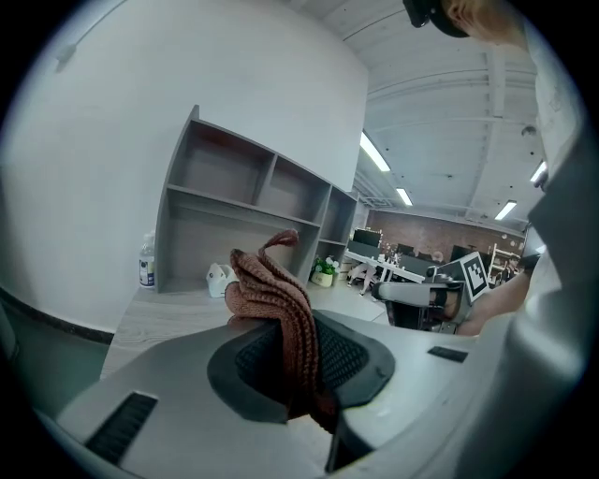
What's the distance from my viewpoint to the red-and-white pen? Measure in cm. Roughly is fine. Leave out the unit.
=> no red-and-white pen in view
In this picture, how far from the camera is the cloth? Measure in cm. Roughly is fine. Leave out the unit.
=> 9
